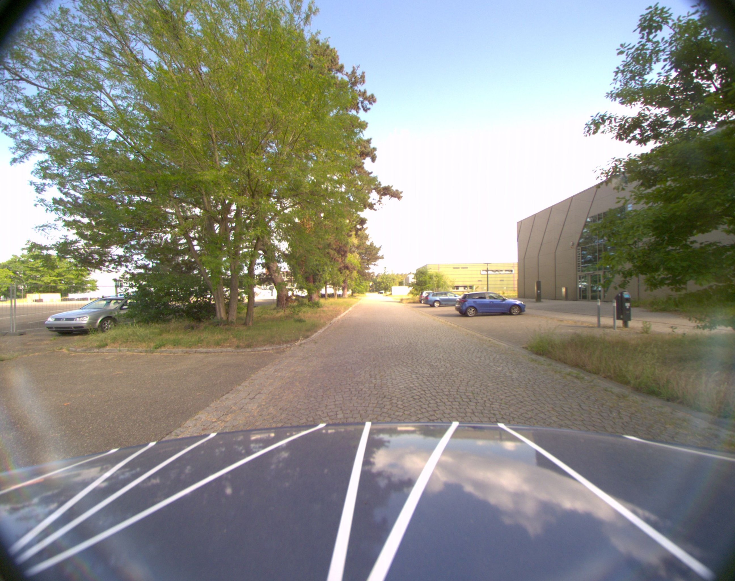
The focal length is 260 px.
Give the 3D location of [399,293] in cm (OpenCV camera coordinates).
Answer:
(862, -8, 7342)

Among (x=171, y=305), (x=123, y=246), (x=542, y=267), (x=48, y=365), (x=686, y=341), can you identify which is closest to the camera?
(x=48, y=365)

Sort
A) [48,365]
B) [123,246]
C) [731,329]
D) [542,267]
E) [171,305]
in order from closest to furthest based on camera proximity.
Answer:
1. [731,329]
2. [48,365]
3. [123,246]
4. [171,305]
5. [542,267]

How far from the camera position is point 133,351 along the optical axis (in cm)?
707

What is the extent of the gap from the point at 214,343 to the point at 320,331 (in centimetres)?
393

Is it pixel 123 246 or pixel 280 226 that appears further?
pixel 123 246

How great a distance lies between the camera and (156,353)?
6949 mm

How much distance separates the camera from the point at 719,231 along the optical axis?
499 centimetres

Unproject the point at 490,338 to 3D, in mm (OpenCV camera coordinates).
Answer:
(4384, 1645, 9344)

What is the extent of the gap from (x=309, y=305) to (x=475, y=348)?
13.6 m

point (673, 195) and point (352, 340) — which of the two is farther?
point (352, 340)

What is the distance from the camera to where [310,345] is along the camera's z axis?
8.55 meters

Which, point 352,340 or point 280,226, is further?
point 352,340

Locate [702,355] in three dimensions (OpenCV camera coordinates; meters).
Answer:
(7.52, 1.38, 5.82)

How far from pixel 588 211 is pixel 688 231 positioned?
2355 centimetres

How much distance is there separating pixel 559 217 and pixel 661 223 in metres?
27.2

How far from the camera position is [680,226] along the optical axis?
4258 millimetres

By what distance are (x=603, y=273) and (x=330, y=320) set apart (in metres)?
11.5

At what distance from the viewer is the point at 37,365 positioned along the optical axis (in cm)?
648

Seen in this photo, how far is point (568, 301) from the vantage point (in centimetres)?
2368

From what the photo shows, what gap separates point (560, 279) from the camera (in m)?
26.1

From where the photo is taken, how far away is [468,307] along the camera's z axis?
50.3 feet

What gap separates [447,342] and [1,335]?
59.3 feet
